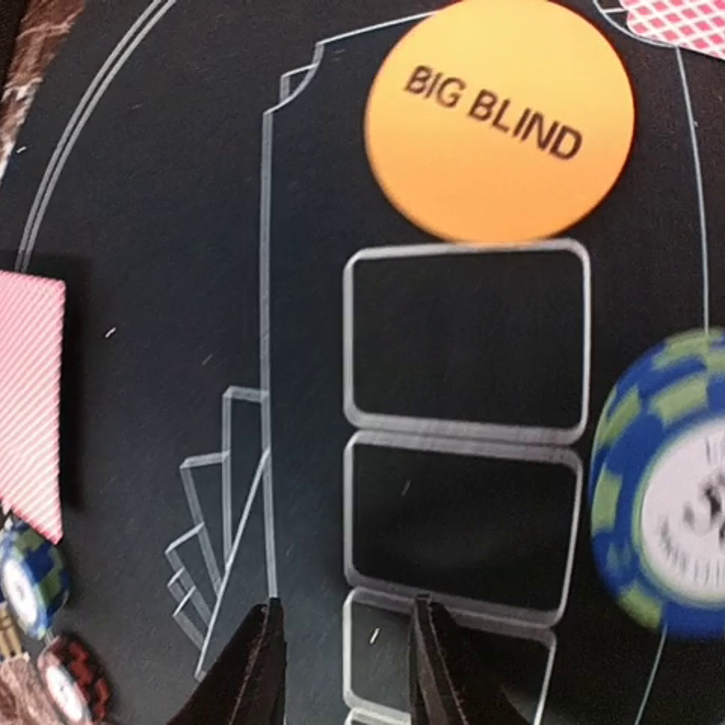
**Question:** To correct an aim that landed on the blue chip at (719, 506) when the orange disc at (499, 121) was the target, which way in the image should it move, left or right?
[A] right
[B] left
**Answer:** B

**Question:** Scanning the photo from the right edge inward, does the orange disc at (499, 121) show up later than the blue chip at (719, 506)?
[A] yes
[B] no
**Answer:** A

